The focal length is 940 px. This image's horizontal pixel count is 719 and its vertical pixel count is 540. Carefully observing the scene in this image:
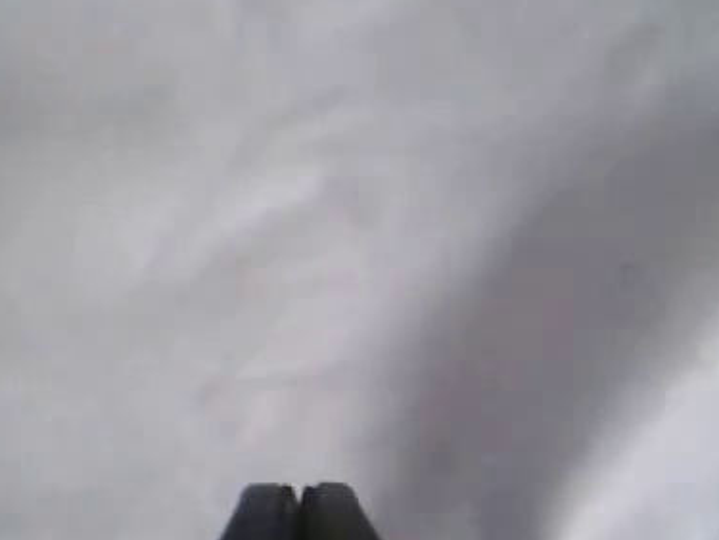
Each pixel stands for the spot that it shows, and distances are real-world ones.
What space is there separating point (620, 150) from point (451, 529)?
0.279ft

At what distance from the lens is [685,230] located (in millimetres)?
197

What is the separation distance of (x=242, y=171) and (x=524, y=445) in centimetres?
8.1

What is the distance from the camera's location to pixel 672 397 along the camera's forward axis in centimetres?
19.9

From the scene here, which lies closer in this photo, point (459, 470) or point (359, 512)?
point (359, 512)

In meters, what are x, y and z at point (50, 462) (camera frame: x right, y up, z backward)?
(-0.065, -0.040, -0.194)

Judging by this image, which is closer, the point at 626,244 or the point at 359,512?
the point at 359,512

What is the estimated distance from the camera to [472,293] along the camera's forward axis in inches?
7.71

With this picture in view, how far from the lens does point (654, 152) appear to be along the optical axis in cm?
19.6

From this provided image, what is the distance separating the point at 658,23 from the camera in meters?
0.20

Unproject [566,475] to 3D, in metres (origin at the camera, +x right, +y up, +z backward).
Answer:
(0.043, -0.043, -0.199)

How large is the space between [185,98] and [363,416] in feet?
0.25

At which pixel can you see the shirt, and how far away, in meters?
(69, 253), 0.191 meters

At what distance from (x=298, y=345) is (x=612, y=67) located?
0.276ft

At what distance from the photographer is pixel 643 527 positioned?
0.20 m

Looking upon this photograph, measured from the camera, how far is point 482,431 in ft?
0.65

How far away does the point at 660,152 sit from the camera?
0.20m

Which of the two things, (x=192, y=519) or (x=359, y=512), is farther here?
(x=192, y=519)
